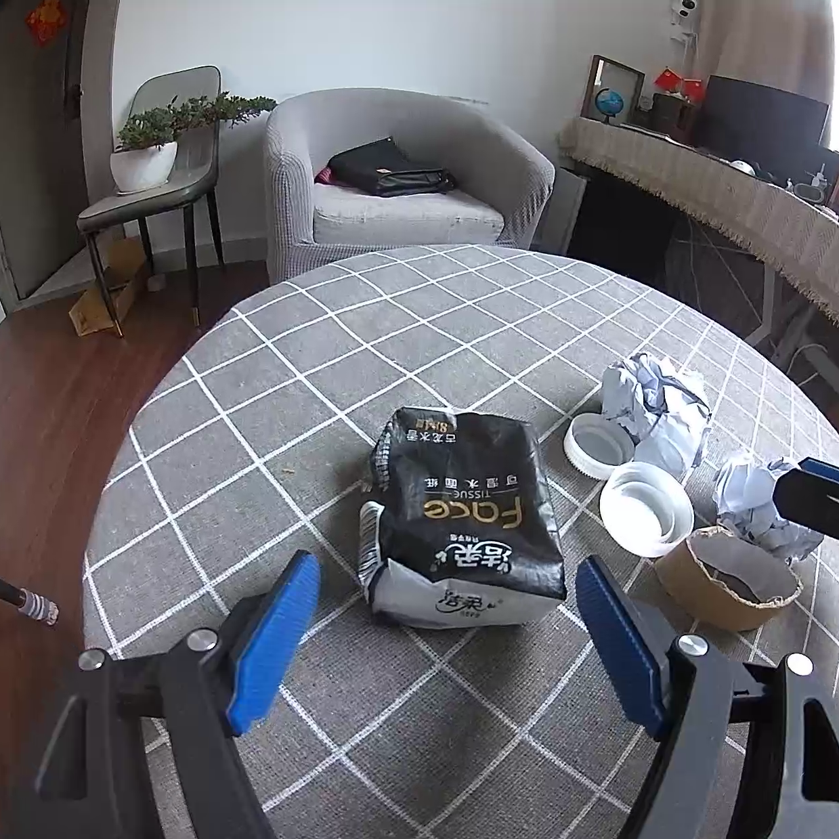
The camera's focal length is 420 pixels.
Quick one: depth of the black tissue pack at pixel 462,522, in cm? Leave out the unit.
11.9

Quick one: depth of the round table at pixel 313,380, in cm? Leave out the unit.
18.1

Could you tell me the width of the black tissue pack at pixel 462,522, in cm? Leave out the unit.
5.9

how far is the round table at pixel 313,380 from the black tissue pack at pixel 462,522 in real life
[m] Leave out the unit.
0.104

